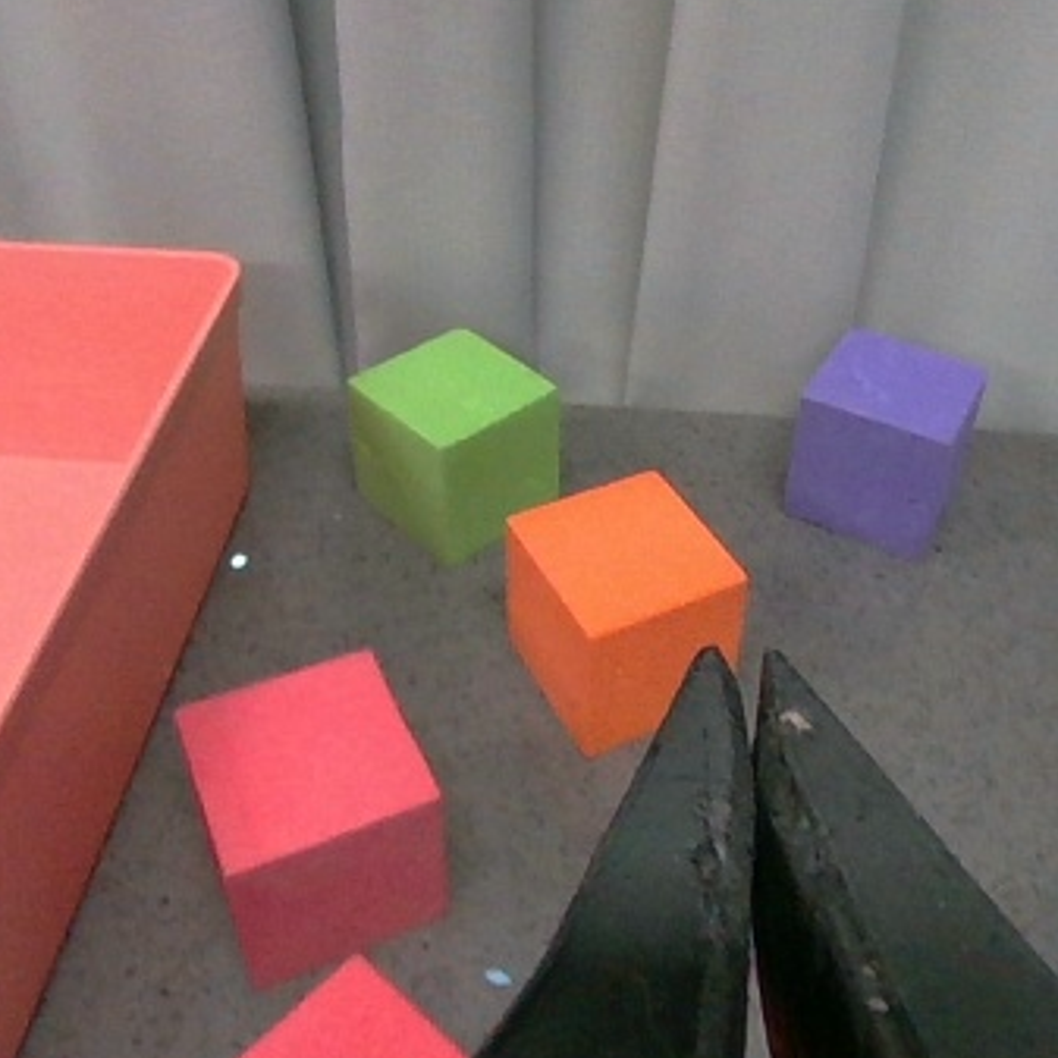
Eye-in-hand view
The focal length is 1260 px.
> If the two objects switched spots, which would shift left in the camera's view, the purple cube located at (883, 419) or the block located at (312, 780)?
the purple cube
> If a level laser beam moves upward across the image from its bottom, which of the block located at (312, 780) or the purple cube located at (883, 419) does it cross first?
the block
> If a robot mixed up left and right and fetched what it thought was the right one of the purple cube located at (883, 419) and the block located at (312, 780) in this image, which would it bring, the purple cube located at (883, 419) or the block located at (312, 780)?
the block
